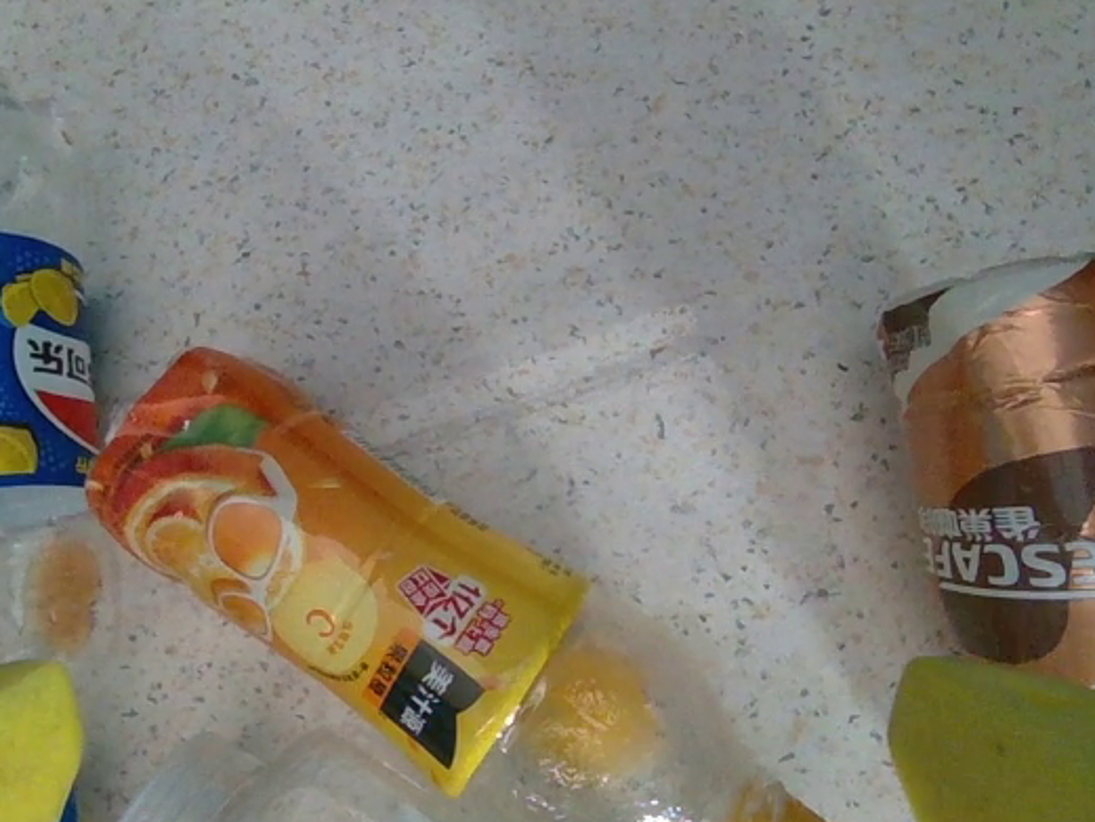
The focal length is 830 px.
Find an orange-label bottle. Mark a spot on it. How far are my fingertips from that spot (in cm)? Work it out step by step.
Where the fingertips would meet: pixel (482, 700), depth ≈ 9.3 cm
Orange-label bottle: pixel (230, 486), depth ≈ 20.3 cm
Ahead = object depth - fingertip depth = 20.3 - 9.3 = 11.0 cm
Right of the fingertips ≈ -6.0 cm
Down from the fingertips ≈ -1.2 cm
Total distance = sqrt(ahead^2 + right^2 + down^2) = sqrt(11.0^2 + (-6.0)^2 + (-1.2)^2) = 12.6 cm
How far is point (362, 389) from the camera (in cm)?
26.8
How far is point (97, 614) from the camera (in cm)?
25.8
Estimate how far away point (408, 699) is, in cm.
18.7
